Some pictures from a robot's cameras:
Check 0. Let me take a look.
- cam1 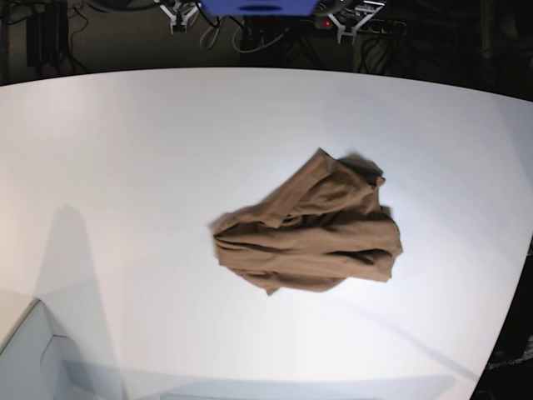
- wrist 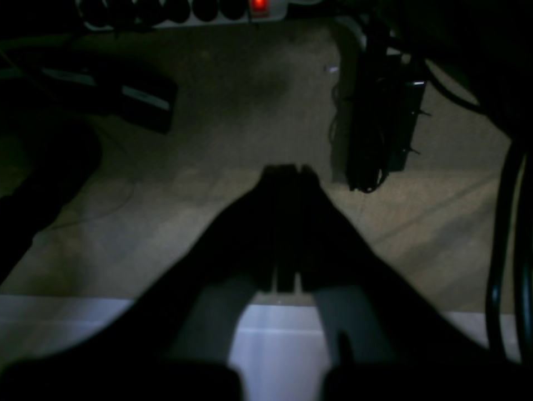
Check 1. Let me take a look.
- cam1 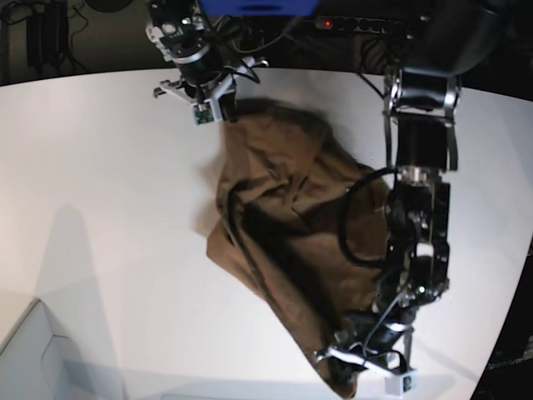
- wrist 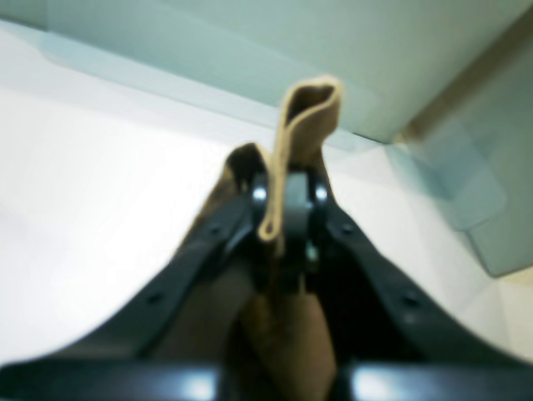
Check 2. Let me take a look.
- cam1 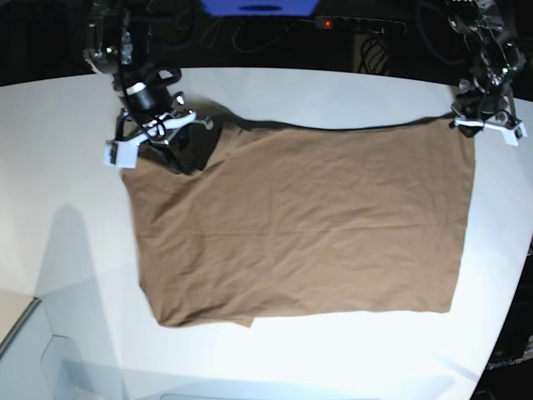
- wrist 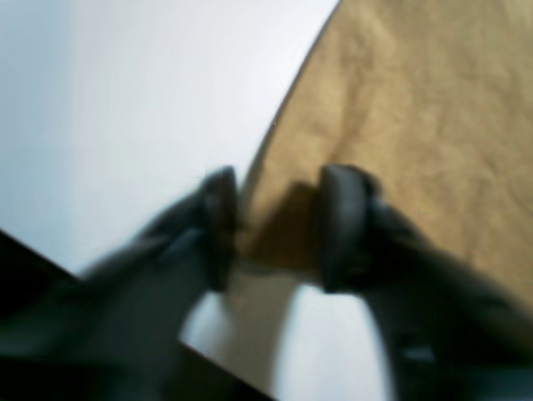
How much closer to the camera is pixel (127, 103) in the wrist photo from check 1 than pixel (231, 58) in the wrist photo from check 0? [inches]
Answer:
6.2 in.
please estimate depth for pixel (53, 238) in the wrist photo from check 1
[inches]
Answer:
Around 11.7 in.
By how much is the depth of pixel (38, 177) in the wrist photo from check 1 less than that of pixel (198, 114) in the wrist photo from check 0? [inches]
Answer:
13.2 in.
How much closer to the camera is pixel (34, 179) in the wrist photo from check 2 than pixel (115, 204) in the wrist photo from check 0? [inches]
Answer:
28.7 in.
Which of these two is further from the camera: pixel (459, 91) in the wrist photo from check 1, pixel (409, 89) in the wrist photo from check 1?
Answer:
Pixel (459, 91) in the wrist photo from check 1.
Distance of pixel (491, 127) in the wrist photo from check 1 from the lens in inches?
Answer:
Around 23.8 in.
